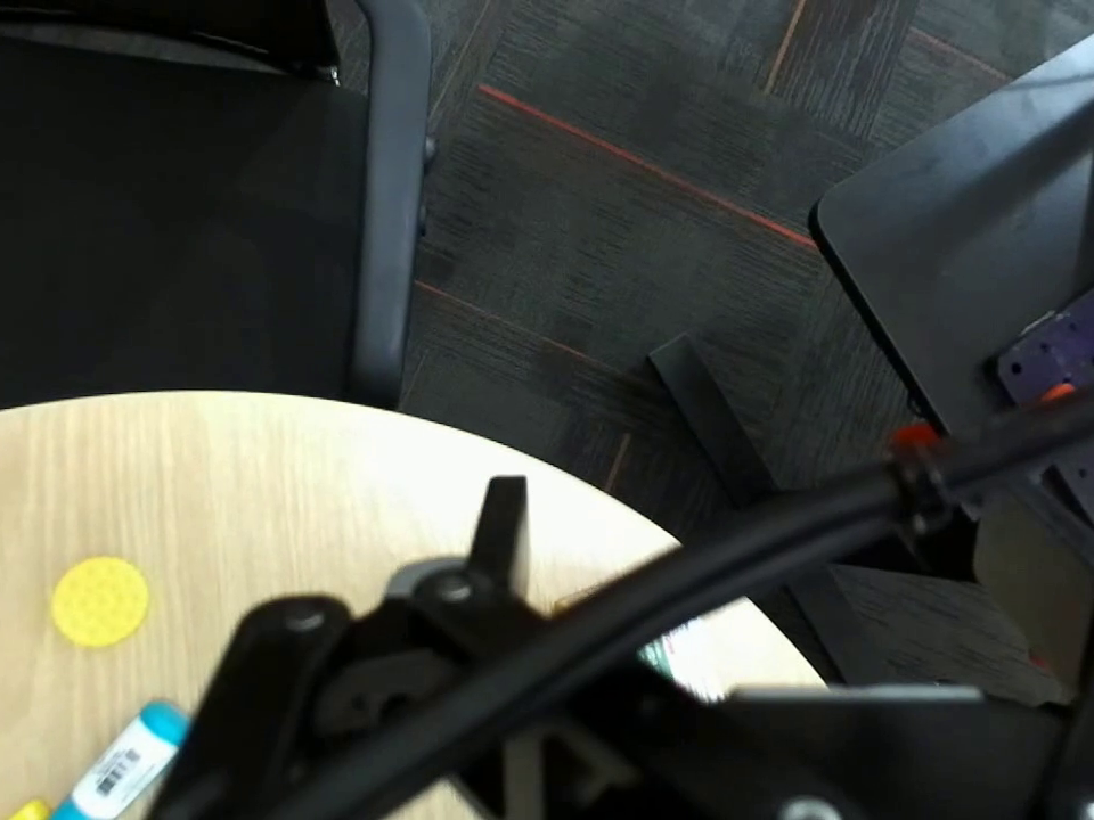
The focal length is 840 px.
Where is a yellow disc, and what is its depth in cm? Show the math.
Location: (100, 600)
Edge pixels: (99, 556), (99, 648)
Span in the image = 648 − 556 = 92 px
Real span ≈ 4.8 cm
Distance = focal length × real span ÷ span in the image = 840 × 4.8 ÷ 92 = 43.8 cm
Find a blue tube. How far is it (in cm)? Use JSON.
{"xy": [120, 762], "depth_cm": 41.3}
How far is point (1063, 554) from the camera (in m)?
0.13
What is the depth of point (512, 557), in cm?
12.7
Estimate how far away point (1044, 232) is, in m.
0.55
